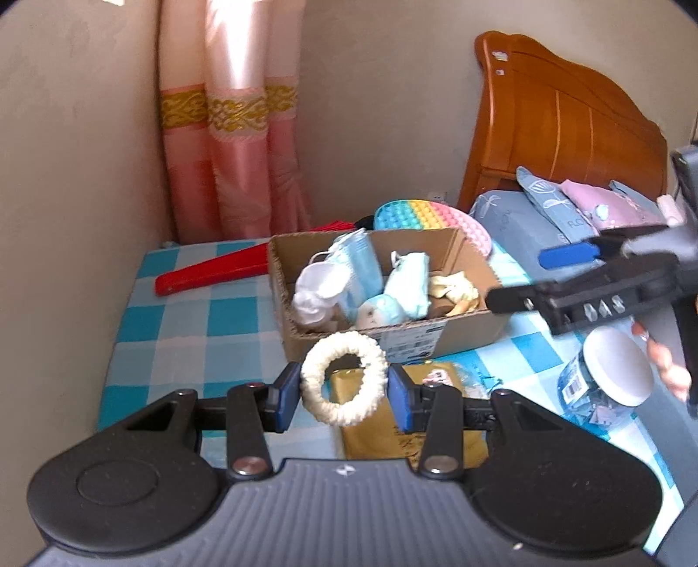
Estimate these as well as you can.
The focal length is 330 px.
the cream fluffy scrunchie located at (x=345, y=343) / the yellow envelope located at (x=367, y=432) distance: 7.8 cm
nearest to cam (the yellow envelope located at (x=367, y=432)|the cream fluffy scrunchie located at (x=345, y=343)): the cream fluffy scrunchie
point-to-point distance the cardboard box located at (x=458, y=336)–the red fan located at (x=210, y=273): 29.0 cm
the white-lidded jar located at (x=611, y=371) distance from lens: 22.5 cm
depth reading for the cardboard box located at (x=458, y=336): 29.9 cm
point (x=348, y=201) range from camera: 118.9 cm
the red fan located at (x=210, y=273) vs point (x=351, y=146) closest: the red fan located at (x=210, y=273)
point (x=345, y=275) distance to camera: 25.6 cm
